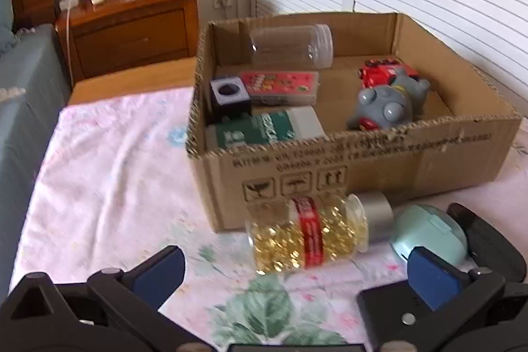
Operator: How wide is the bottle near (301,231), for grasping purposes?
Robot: 4.2 centimetres
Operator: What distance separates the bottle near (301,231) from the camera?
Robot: 20.4 centimetres
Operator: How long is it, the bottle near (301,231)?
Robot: 9.3 centimetres
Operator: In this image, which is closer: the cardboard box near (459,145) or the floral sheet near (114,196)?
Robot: the cardboard box
